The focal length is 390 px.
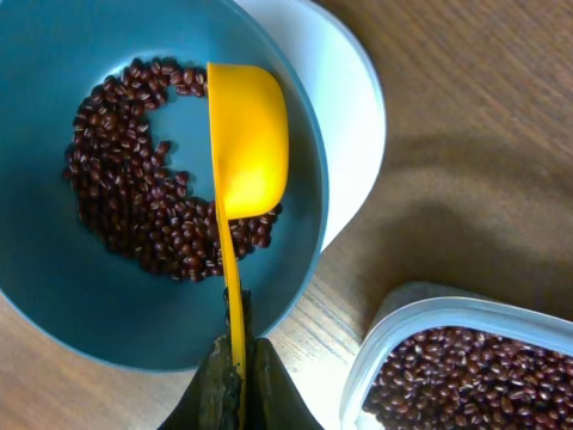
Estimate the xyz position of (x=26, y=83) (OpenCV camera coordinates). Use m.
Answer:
(-0.124, -0.063, 0.172)

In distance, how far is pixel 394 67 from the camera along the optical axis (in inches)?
8.77

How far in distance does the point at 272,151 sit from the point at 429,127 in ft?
0.412

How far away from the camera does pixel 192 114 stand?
20.6 centimetres

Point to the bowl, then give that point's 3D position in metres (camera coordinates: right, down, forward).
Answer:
[1, 142], at (-0.139, -0.035, 0.176)

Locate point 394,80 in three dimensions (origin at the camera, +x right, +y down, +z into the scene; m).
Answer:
(0.060, -0.076, 0.225)

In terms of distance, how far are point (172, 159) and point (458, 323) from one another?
0.543 ft

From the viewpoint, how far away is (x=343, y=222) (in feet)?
0.734

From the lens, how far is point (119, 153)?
0.209 m

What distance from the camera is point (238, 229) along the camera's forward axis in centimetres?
20.7

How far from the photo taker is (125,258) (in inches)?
8.59

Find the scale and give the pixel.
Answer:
[349, 142]

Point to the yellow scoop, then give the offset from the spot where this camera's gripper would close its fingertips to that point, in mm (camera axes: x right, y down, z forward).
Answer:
(248, 136), offset (-4, -63, 45)

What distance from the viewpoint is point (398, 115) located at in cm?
23.0

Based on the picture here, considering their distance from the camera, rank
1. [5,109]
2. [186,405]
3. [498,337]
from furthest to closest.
1. [498,337]
2. [5,109]
3. [186,405]

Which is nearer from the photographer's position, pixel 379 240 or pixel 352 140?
pixel 352 140

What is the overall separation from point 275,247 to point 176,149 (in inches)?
3.06

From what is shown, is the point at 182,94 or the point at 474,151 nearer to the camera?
the point at 182,94

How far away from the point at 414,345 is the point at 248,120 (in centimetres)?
15.7

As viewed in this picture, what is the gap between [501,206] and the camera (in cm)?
24.0
